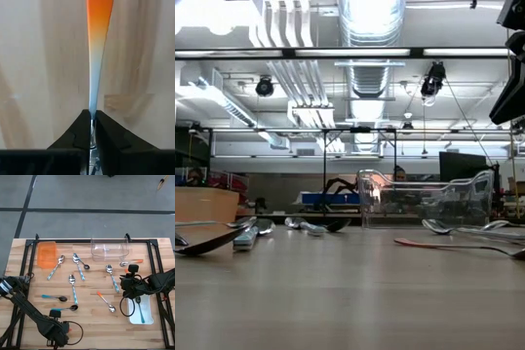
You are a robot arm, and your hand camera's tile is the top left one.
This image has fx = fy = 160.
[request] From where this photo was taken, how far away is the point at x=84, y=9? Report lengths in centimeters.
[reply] Approximately 10.3 cm.
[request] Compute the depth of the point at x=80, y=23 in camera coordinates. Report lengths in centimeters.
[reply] Approximately 10.7 cm.
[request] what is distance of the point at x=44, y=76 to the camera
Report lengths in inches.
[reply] Approximately 4.7 in.
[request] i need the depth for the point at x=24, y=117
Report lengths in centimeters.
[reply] Approximately 13.1 cm.
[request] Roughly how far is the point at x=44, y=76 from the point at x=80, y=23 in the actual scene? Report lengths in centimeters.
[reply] Approximately 4.7 cm.
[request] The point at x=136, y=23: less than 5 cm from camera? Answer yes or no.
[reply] No.
